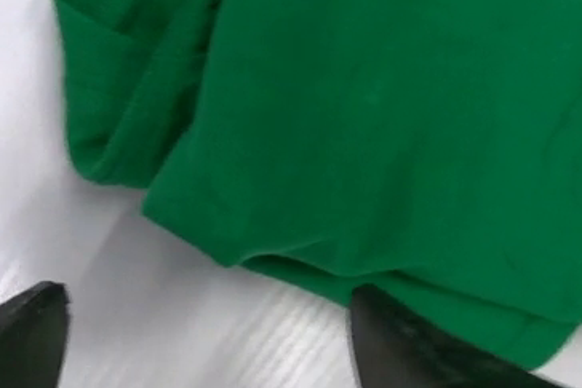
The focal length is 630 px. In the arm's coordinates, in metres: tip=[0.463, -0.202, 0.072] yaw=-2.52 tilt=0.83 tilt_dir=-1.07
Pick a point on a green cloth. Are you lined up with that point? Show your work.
Green cloth: at (418, 63)
Where the gripper would land, going straight down: (190, 263)
Error right in the image ~ 0.064 m
Error up in the image ~ 0.059 m
Image right, in the arm's axes = (cos(yaw), sin(yaw)) = (cos(-2.52), sin(-2.52)) = (-0.813, -0.582)
Image up, in the arm's axes = (-sin(yaw), cos(yaw)) = (0.582, -0.813)
Move = error right * image right + error up * image up = 0.064 * (-0.813, -0.582) + 0.059 * (0.582, -0.813) = (-0.018, -0.085) m
New position = tip + move = (0.463, -0.202) + (-0.018, -0.085) = (0.445, -0.287) m
Length of the move = sqrt((-0.018)**2 + (-0.085)**2) = 0.087 m
Lined up (within 0.02 m)? 0.087 >= 0.02, so no
